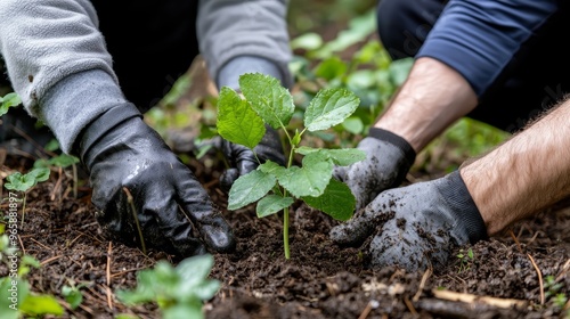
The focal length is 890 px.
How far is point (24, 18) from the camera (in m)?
1.041
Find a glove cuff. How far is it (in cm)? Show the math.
Position in the image: (463, 207)
Opposite edges: (447, 176), (479, 239)
Apparent span = sqrt((479 - 447)^2 + (239 - 176)^2) = 71 px
Physical span: about 8.2 cm
Distance from the camera = focal length * physical span / apparent span = 890 * 8.2 / 71 = 102.8 cm
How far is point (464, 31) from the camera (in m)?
1.231
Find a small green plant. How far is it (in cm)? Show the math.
Position in the image: (291, 176)
Opposite edges: (243, 75), (336, 219)
Apparent span = sqrt((336 - 243)^2 + (219 - 75)^2) = 171 px
Physical span: about 18.1 cm
Distance from the camera = focal length * physical span / apparent span = 890 * 18.1 / 171 = 94.2 cm
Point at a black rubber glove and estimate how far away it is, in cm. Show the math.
Position in the image: (148, 188)
Opposite edges: (89, 125), (217, 251)
Apparent span = sqrt((217 - 89)^2 + (251 - 125)^2) = 180 px
Physical span: about 20.1 cm
Distance from the camera = focal length * physical span / apparent span = 890 * 20.1 / 180 = 99.4 cm
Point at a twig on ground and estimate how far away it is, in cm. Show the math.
Position in the image: (478, 299)
Opposite edges: (432, 292), (524, 304)
Apparent span = sqrt((524 - 432)^2 + (304 - 292)^2) = 93 px
Physical span: about 9.3 cm
Distance from the camera = focal length * physical span / apparent span = 890 * 9.3 / 93 = 89.0 cm
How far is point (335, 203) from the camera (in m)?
0.948
